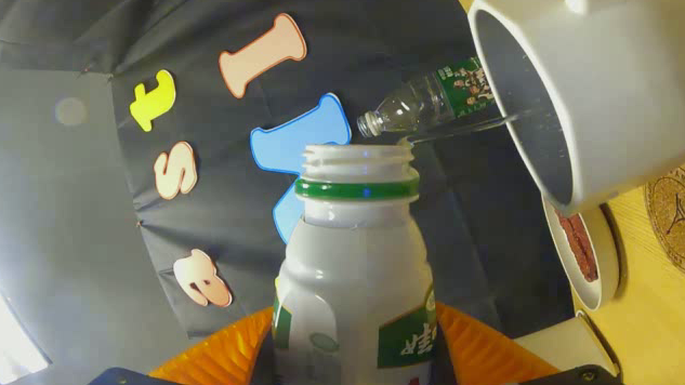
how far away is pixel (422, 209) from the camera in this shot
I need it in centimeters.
78.7 cm
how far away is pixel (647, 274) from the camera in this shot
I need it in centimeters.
18.7 cm
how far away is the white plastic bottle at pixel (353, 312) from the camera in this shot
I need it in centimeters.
9.5 cm
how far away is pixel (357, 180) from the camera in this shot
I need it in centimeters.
9.7 cm
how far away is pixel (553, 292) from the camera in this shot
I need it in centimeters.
67.5 cm
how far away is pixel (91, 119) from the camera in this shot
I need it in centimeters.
117.5 cm
